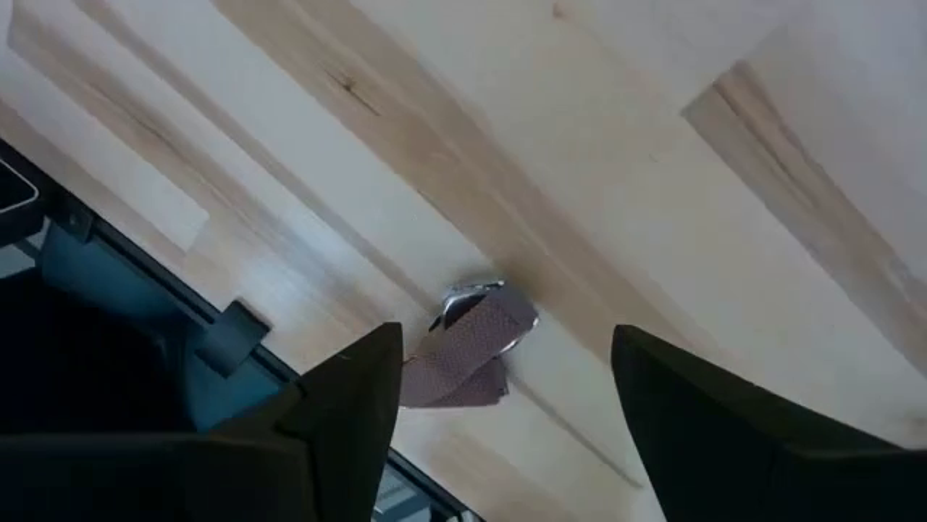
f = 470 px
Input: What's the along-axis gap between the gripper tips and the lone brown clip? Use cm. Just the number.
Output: 7.9
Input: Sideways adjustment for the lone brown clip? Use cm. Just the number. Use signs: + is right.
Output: -0.7
